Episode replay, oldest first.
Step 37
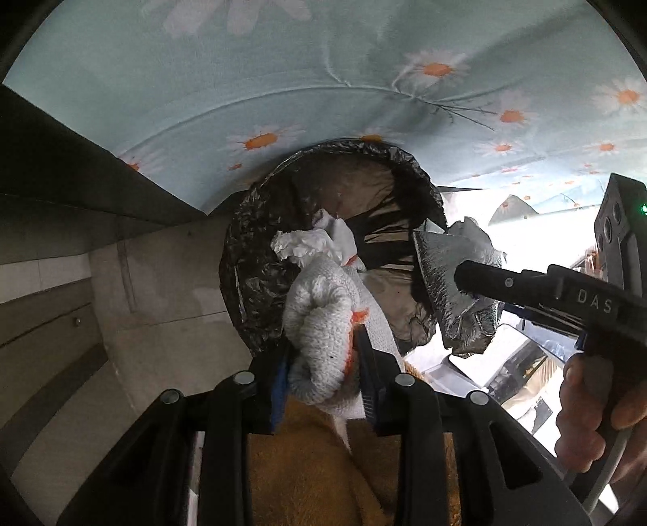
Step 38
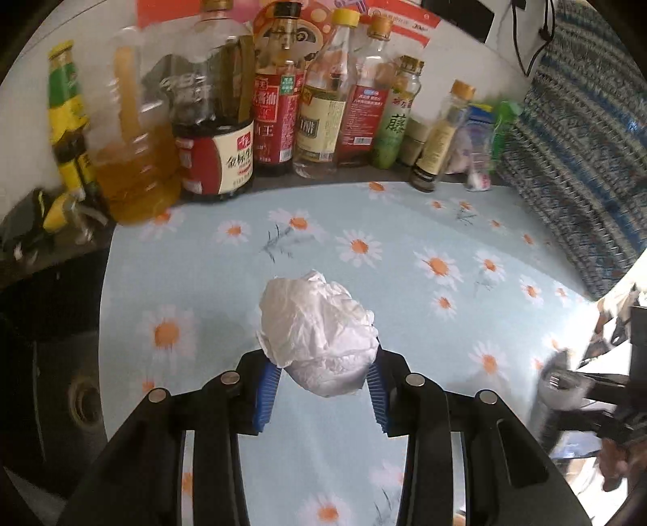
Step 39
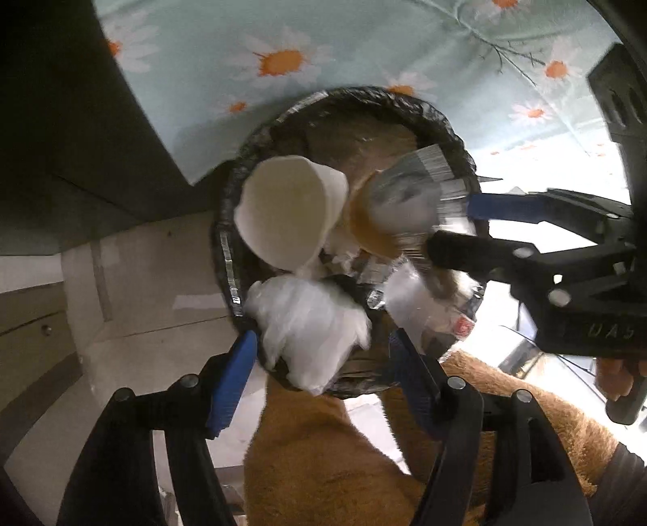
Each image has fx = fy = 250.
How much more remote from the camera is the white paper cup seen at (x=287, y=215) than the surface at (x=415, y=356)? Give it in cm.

6.4 cm

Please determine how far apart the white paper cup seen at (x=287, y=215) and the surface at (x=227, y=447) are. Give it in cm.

82.7 cm

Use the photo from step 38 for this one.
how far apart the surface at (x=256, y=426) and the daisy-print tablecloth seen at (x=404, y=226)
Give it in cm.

30.3 cm

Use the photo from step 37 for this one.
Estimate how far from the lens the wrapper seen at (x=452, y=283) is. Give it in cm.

14.0 cm

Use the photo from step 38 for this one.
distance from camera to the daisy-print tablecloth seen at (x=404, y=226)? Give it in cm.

31.6 cm

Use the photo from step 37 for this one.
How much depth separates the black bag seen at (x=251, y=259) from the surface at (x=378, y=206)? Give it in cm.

7.2 cm

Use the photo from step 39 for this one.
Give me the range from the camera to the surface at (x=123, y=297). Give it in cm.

49.8 cm

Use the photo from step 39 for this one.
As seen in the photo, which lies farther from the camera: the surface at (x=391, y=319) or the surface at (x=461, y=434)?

the surface at (x=391, y=319)

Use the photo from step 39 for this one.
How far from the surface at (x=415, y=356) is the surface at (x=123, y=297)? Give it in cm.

70.0 cm

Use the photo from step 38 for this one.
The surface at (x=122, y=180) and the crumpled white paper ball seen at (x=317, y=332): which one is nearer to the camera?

the crumpled white paper ball seen at (x=317, y=332)

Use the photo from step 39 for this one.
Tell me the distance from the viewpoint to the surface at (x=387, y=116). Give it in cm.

18.0 cm

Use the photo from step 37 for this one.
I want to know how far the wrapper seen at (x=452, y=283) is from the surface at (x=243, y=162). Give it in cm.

19.0 cm

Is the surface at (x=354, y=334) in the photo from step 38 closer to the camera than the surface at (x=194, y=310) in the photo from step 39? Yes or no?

yes

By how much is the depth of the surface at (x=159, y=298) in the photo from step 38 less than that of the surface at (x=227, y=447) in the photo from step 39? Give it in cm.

42.2 cm

